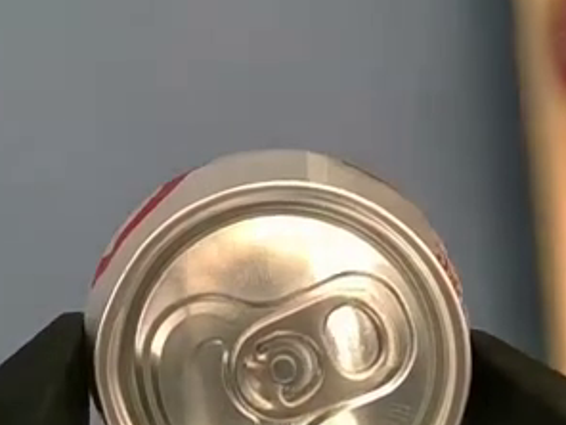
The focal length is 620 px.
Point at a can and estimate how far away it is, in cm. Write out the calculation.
Pixel: (280, 326)
Edge pixels: (94, 373), (466, 327)
Size in the image = sqrt((466 - 94)^2 + (373 - 327)^2) = 375 px
True size ≈ 5.6 cm
Distance = focal length * true size / size in the image = 620 * 5.6 / 375 = 9.3 cm
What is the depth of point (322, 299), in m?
0.094
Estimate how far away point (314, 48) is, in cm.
24.0
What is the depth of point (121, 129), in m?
0.242
